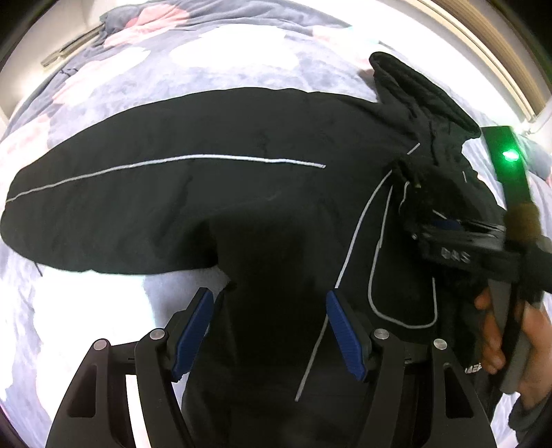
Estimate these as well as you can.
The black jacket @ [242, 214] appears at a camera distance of 142 millimetres.
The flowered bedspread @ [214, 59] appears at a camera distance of 248 millimetres.
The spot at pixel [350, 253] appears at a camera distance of 146 millimetres.
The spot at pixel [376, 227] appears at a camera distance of 158 millimetres.
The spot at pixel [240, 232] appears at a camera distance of 138 millimetres.
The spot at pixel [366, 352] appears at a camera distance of 63 millimetres.
